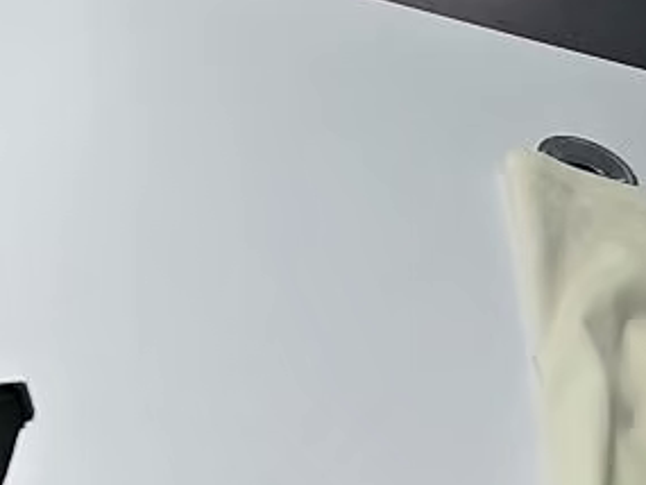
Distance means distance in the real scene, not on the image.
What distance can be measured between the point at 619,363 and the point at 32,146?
267 mm

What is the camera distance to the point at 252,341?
10.11 inches

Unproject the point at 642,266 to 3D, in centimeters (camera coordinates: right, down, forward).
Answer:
(15.9, 1.0, 33.1)

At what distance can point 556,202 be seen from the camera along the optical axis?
1.183 ft

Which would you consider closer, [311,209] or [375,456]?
[375,456]

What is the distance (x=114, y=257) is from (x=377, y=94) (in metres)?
0.193

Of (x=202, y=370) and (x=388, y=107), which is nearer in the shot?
(x=202, y=370)

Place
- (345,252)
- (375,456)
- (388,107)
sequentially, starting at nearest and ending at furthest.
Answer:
(375,456), (345,252), (388,107)

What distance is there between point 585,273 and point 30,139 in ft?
0.835

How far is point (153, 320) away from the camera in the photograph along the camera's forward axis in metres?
0.258

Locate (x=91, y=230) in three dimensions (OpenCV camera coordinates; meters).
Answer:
(-0.089, -0.003, 0.290)

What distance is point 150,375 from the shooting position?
238 millimetres

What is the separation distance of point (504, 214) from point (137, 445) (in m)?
0.214

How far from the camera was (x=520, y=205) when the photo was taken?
35.2cm

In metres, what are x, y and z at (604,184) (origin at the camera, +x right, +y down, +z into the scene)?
(0.156, -0.033, 0.380)

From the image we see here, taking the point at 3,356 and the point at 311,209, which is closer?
the point at 3,356

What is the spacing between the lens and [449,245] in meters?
0.321

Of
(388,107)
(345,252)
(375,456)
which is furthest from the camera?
(388,107)

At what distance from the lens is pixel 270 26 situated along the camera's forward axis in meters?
0.445

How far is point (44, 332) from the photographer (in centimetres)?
24.7

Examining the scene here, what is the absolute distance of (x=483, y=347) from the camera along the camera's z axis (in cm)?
27.3

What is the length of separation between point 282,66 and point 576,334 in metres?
0.225

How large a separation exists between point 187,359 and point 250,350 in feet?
0.074
